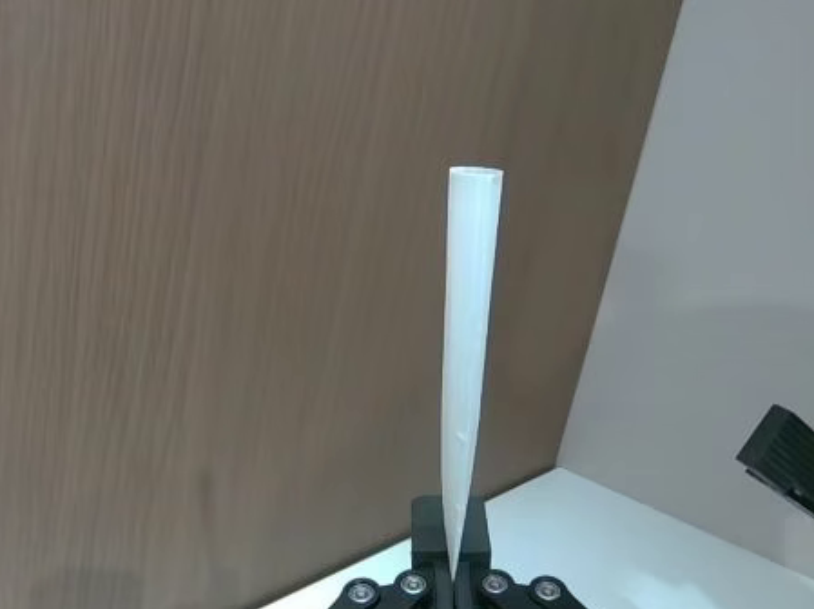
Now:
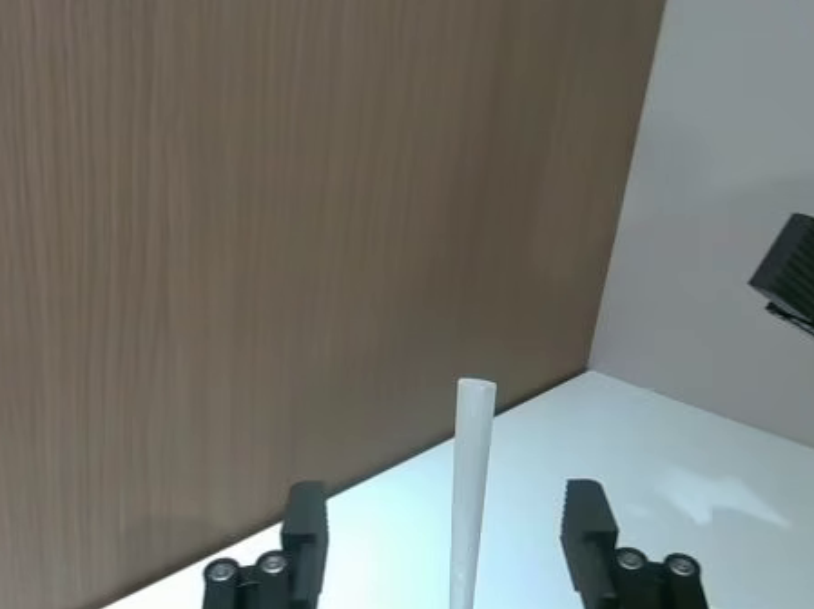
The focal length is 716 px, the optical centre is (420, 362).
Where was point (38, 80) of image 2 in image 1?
[102, 199]
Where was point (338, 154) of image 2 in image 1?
[351, 267]
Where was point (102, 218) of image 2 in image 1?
[139, 320]
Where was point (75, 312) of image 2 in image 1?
[102, 405]
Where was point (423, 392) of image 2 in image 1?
[404, 485]
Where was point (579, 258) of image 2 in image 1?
[556, 362]
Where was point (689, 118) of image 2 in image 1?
[664, 242]
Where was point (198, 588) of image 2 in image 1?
out of view
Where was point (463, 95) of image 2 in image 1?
hidden
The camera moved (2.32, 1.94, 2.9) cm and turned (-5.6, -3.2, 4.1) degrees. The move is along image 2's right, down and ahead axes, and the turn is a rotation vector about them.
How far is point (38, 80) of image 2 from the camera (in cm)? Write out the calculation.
Match in image 1: (102, 199)
Lens distortion: small
With the camera's turn undone = (102, 199) rotated by (5.6, 3.2, -4.1) degrees = (128, 150)
Disparity in x = 128 − 38 = 90 px
Pixels from centre = 128 − 420 = -292 px
Depth = (focal length × move right − pixels from centre × move ahead) ÷ disparity = (716 × 2.32 − (-292) × 2.9) ÷ 90 = (1661.12 − (-846.8)) ÷ 90 = 2507.92 ÷ 90 = 27.9 cm
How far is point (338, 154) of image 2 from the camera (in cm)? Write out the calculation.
Match in image 1: (351, 267)
Lens distortion: small
With the camera's turn undone = (351, 267) rotated by (5.6, 3.2, -4.1) degrees = (381, 199)
Disparity in y = 199 − 154 = 45 px
Pixels from centre = 199 − 362 = -163 px
Depth = (focal length × move down − pixels from centre × move ahead) ÷ disparity = (716 × 1.94 − (-163) × 2.9) ÷ 45 = (1389.04 − (-472.7)) ÷ 45 = 1861.74 ÷ 45 = 41.4 cm
